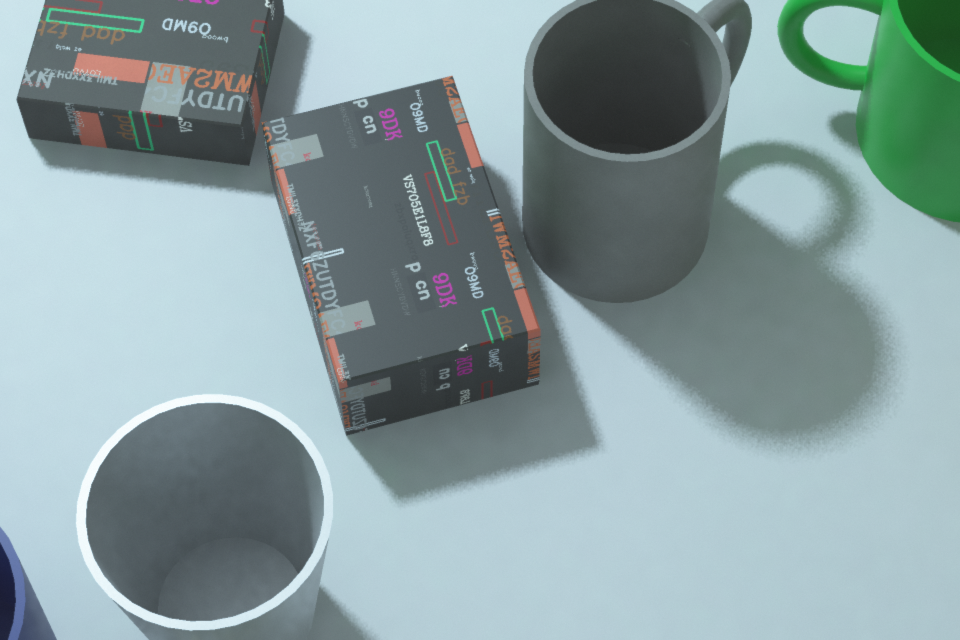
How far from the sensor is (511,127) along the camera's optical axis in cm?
94.2

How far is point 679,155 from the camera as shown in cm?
81.9

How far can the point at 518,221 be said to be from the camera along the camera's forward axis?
0.921 metres

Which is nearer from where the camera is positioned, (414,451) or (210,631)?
(210,631)

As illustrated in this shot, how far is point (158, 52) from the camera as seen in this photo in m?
0.925

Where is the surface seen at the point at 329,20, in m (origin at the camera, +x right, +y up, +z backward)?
(-0.061, 0.122, -0.967)

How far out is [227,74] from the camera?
920 mm

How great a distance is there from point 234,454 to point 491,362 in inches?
4.15

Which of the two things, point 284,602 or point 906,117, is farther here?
point 906,117

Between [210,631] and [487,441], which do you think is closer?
[210,631]

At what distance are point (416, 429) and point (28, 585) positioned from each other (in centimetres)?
17.3

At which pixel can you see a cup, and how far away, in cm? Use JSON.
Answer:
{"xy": [209, 521], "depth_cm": 84.4}

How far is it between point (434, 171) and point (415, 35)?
0.339 feet

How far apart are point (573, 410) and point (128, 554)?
177 millimetres

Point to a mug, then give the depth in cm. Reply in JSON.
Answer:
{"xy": [626, 106], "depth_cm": 91.0}

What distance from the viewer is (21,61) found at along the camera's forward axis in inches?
37.76

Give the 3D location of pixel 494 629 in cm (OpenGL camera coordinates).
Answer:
(0.5, -11.0, -84.2)

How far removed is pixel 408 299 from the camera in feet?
2.804

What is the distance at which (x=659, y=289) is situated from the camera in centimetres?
90.2
